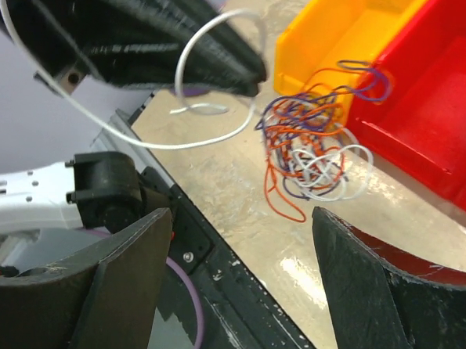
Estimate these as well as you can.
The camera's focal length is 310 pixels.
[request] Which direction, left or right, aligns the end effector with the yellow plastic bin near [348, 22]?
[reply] The answer is right.
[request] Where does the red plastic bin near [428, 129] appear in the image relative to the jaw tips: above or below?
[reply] In the image, the red plastic bin near [428, 129] is above the jaw tips.
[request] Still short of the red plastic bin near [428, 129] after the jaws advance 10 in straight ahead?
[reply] No
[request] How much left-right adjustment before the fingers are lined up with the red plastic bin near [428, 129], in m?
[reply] My estimate is 0.192 m right.
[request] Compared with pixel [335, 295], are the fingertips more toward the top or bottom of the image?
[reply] The fingertips are nearer the top of the image than pixel [335, 295].
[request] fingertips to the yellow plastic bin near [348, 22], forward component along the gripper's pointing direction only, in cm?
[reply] 32.7 cm forward.
